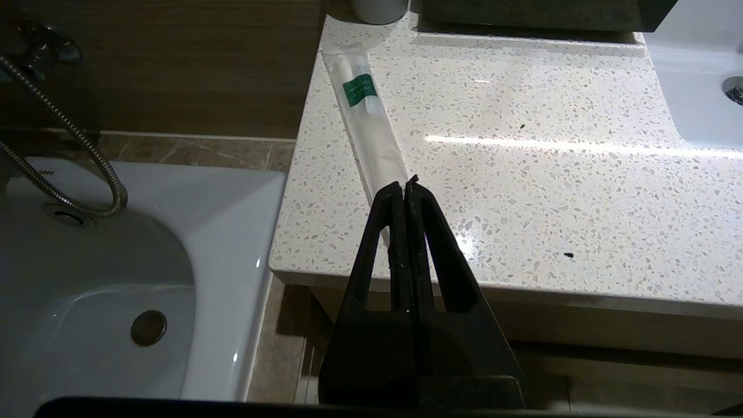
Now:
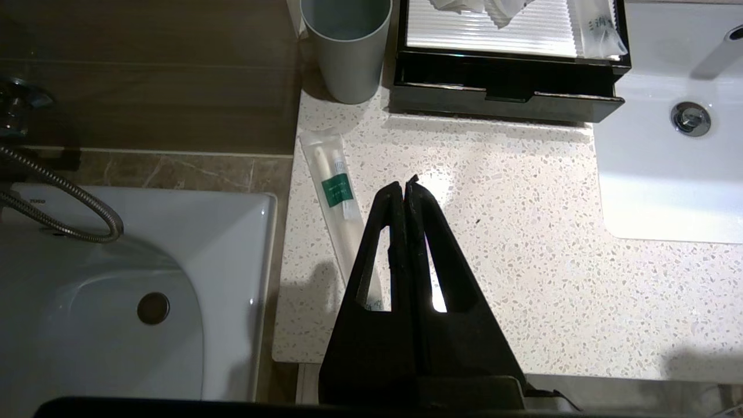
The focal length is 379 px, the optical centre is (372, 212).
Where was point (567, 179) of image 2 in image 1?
[624, 88]
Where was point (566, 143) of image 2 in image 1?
[617, 57]
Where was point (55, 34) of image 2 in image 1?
out of view
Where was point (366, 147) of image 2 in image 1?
[393, 59]
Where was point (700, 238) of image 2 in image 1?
out of view
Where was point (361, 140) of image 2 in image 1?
[387, 53]
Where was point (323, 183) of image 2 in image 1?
[343, 85]
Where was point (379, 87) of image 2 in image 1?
[408, 11]
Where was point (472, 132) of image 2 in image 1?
[509, 48]
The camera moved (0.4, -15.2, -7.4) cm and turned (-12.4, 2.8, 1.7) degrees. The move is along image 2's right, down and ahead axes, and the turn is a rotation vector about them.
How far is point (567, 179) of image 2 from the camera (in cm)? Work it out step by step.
In image 1: (624, 88)
Lens distortion: small
With the camera's turn undone = (624, 88) rotated by (12.4, -2.8, -1.7) degrees = (617, -13)
Shift in y = -13 - 179 = -192 px
Pixels from centre = -13 - 212 = -225 px
Depth = (focal length * move down - pixels from centre * move ahead) / shift = (379 * (-15.2) - (-225) * (-7.4)) / (-192) = (-5760.8 - 1665) / (-192) = -7425.8 / (-192) = 38.7 cm
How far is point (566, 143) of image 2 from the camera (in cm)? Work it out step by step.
In image 1: (617, 57)
Lens distortion: small
With the camera's turn undone = (617, 57) rotated by (12.4, -2.8, -1.7) degrees = (613, -51)
Shift in y = -51 - 143 = -194 px
Pixels from centre = -51 - 212 = -263 px
Depth = (focal length * move down - pixels from centre * move ahead) / shift = (379 * (-15.2) - (-263) * (-7.4)) / (-194) = (-5760.8 - 1946.2) / (-194) = -7707 / (-194) = 39.7 cm
